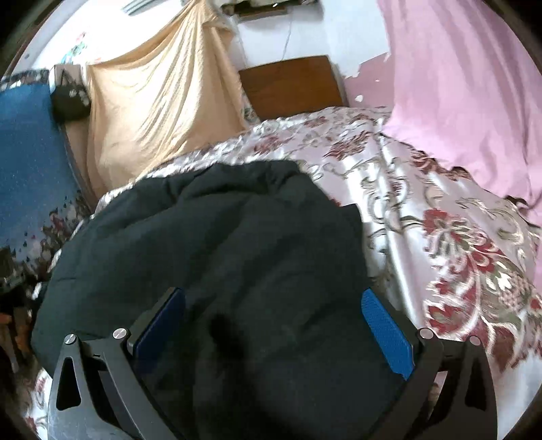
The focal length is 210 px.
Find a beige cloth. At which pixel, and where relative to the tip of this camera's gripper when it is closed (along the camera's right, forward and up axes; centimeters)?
[159,112], offset (-72.2, 90.4, 78.6)

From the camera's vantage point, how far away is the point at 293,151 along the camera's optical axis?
1.819 feet

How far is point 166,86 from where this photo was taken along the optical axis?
1.021m

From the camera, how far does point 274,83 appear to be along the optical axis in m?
1.267

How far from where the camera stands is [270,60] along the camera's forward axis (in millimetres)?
1216

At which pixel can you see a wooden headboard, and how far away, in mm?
[291, 88], 1286 mm

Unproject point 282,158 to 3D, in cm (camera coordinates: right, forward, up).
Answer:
(2.4, 53.5, 19.1)

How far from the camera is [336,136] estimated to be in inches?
24.81

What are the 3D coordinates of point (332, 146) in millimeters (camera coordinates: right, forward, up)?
(168, 544, 236)

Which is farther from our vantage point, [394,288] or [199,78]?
[199,78]

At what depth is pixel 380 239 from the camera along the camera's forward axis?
0.198m

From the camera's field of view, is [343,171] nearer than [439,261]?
No

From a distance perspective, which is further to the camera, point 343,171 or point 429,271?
point 343,171

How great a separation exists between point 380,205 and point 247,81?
151.2 cm

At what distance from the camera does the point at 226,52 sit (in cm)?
110.9

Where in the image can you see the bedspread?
(457,244)

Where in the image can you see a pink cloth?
[467, 95]

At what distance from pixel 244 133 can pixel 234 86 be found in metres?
0.410

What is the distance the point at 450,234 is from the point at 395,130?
1.378 ft

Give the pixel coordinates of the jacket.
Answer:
(217, 257)

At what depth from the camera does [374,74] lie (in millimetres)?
843

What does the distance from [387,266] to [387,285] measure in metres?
0.020

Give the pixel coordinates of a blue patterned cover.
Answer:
[30, 169]
